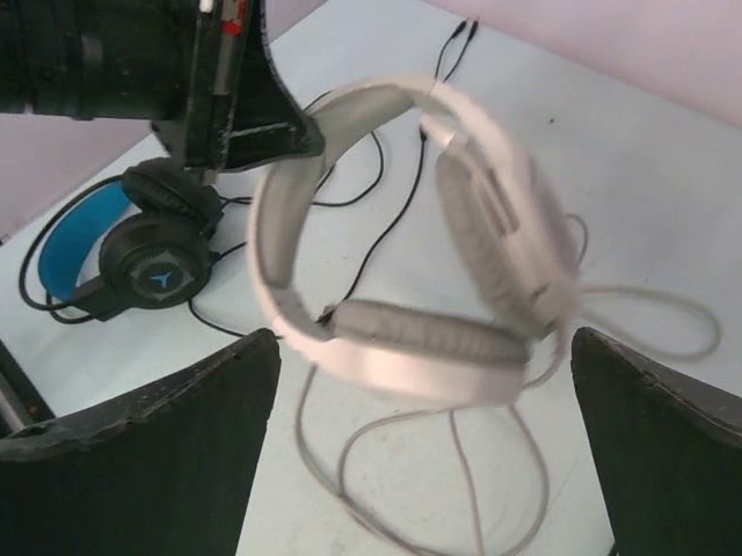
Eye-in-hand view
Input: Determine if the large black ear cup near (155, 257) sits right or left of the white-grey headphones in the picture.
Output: Left
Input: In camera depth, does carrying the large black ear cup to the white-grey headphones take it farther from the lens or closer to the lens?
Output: Closer
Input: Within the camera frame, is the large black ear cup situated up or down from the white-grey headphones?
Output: Up
